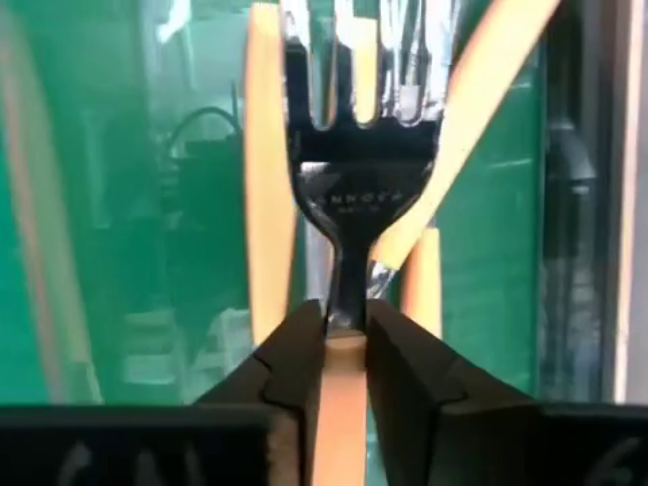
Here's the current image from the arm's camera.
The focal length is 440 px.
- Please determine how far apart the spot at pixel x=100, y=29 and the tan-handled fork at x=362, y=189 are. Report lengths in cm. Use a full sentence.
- Between the spot at pixel x=100, y=29 and the tan-handled fork at x=362, y=189, the distance is 11.6 cm.
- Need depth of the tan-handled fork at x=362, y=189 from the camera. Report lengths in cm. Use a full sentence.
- Looking through the camera, the tan-handled fork at x=362, y=189 is about 9.4 cm away.
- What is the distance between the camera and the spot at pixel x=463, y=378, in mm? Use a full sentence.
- From the lens, the spot at pixel x=463, y=378 is about 68 mm away.
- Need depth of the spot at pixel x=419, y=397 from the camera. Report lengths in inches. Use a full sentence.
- From the viewpoint of this photo, the spot at pixel x=419, y=397 is 2.6 in away.
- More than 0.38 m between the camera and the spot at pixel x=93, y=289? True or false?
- false
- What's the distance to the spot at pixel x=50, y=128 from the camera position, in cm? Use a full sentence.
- The spot at pixel x=50, y=128 has a depth from the camera of 14.4 cm.
